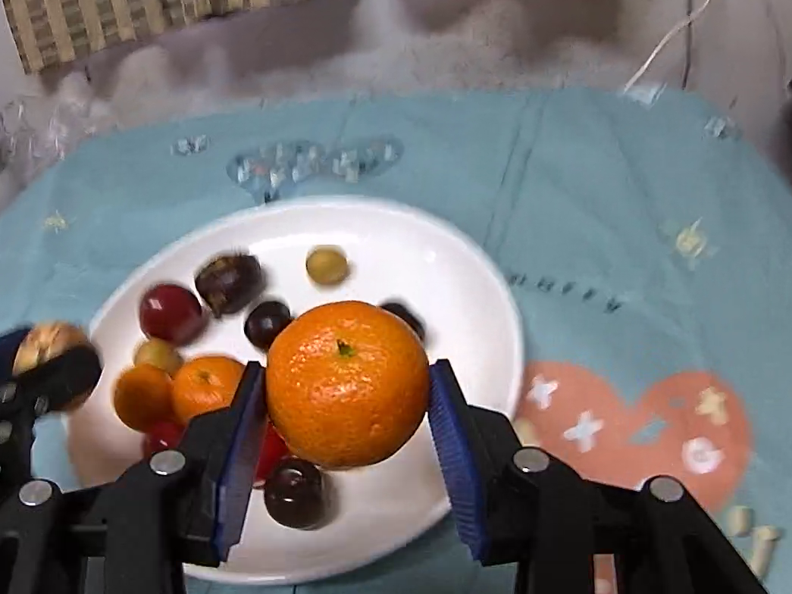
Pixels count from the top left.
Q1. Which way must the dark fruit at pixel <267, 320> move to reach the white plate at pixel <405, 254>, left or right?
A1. right

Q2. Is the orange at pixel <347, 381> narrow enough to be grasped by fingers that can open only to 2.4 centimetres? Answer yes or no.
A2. no

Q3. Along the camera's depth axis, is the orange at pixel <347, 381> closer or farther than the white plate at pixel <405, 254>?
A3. closer

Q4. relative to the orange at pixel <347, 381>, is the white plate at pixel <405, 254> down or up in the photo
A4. up

